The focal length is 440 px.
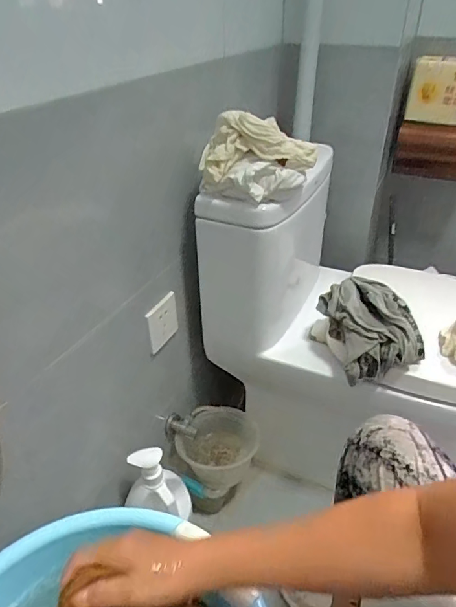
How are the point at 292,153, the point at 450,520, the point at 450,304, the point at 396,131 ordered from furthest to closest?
the point at 396,131 > the point at 450,304 > the point at 292,153 > the point at 450,520

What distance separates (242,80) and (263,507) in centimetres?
95.6

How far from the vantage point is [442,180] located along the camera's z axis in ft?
3.715

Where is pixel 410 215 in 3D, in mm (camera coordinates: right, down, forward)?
(495, -237, 1200)

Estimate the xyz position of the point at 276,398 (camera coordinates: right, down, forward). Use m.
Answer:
(0.104, 0.207, 0.960)

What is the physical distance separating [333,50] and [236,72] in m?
0.214

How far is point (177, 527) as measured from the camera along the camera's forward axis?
51.4cm

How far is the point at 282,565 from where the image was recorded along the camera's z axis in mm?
378

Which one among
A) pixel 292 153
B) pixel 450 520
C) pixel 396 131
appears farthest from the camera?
pixel 396 131

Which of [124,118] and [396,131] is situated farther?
[396,131]

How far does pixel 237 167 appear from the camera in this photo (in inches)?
26.43

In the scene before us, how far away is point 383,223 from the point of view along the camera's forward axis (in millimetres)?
1200

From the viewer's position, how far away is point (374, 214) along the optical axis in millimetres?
1160

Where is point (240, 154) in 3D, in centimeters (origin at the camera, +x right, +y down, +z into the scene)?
(1.9, -22.5, 67.3)

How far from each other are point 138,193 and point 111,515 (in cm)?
48.3

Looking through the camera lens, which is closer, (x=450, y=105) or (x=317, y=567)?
(x=317, y=567)

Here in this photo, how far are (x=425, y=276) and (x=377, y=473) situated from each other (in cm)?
60.0

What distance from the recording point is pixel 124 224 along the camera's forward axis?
76.6 cm

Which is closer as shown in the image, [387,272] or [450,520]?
[450,520]

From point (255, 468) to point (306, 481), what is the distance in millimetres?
127

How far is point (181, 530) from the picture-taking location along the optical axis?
510mm

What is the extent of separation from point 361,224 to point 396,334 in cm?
53.9

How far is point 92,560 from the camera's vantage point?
1.341 feet
